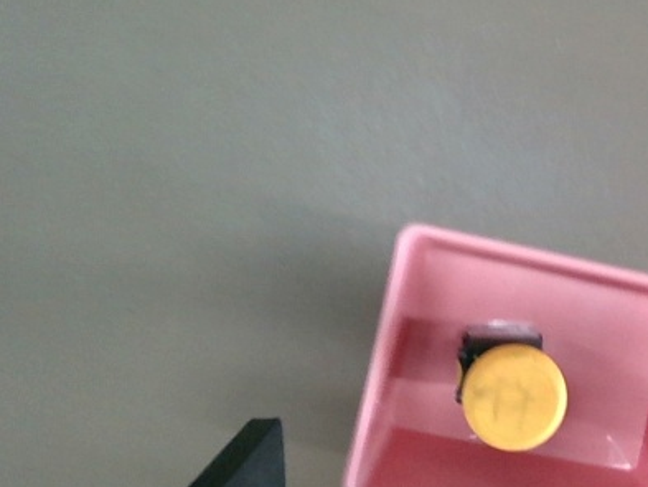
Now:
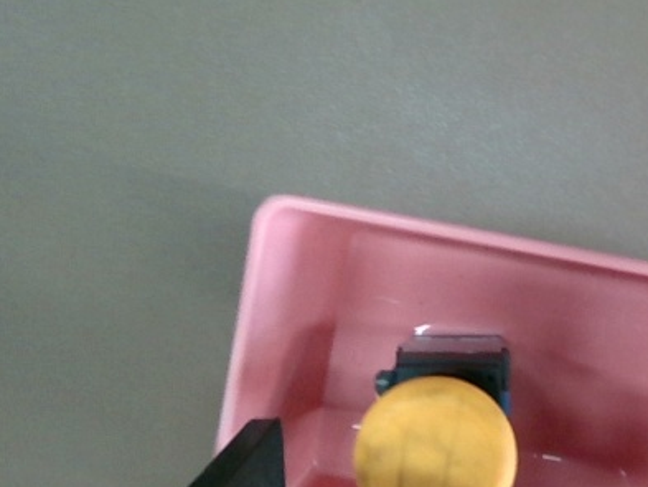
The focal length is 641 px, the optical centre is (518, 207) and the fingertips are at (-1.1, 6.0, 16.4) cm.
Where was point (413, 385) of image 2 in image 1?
[503, 349]
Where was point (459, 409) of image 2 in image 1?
[533, 364]
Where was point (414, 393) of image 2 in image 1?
[504, 354]
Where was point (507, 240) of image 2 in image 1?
[547, 256]
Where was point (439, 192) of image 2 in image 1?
[490, 221]
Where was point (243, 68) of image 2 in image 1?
[348, 125]
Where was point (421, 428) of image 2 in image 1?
[509, 376]
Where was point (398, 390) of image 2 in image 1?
[492, 352]
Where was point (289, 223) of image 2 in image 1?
[414, 243]
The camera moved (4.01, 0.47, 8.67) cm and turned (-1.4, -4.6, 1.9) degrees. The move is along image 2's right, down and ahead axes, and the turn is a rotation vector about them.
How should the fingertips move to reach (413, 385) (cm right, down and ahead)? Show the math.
Same point in image 1: (503, 349)
Lens distortion: small
Without the rotation = (503, 349) rotated by (1.4, 4.6, -1.9) degrees = (559, 332)
Parallax in x = 559 - 413 = 146 px
Pixels from centre = 559 - 518 = 41 px
Depth = (focal length * move right - pixels from centre * move ahead) / parallax = (641 * 4.01 - 41 * 8.67) / 146 = (2570.41 - 355.47) / 146 = 2214.94 / 146 = 15.2 cm
Right of the camera = (x - centre x) * depth / focal length = (413 - 518) * 15.2 / 641 = -2.5 cm
Down from the camera = (y - centre y) * depth / focal length = (385 - 207) * 15.2 / 641 = 4.2 cm
From the fingertips = (right, down, depth) - fingertips = (-2.5, 4.2, 15.2) - (-1.1, 6.0, 16.4) = (-1.4, -1.8, -1.2) cm
If I closed now, would that point be between the fingertips? no
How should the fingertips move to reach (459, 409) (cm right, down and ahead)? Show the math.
Same point in image 1: (533, 364)
Lens distortion: small
Without the rotation = (533, 364) rotated by (1.4, 4.6, -1.9) degrees = (589, 347)
Parallax in x = 589 - 459 = 130 px
Pixels from centre = 589 - 518 = 71 px
Depth = (focal length * move right - pixels from centre * move ahead) / parallax = (641 * 4.01 - 71 * 8.67) / 130 = (2570.41 - 615.57) / 130 = 1954.84 / 130 = 15.0 cm
Right of the camera = (x - centre x) * depth / focal length = (459 - 518) * 15.0 / 641 = -1.4 cm
Down from the camera = (y - centre y) * depth / focal length = (409 - 207) * 15.0 / 641 = 4.7 cm
From the fingertips = (right, down, depth) - fingertips = (-1.4, 4.7, 15.0) - (-1.1, 6.0, 16.4) = (-0.3, -1.3, -1.4) cm
If I closed now, would that point be between the fingertips? maybe
